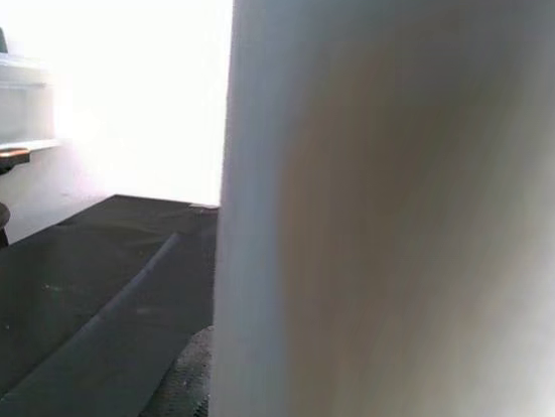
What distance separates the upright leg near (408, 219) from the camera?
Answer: 39 mm or so.
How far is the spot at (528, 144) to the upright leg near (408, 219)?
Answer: Somewhere around 12 mm.
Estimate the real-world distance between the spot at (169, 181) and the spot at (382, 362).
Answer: 806 mm or so.
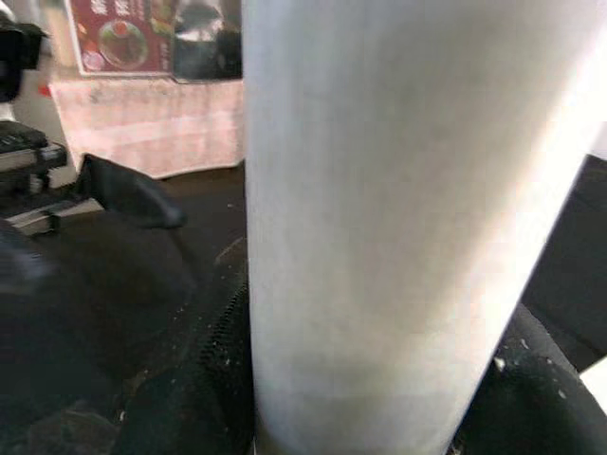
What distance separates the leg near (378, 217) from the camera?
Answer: 47 mm or so.
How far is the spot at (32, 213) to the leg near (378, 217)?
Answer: Somewhere around 213 mm.
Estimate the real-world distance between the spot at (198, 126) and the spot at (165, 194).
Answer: 608 mm or so.
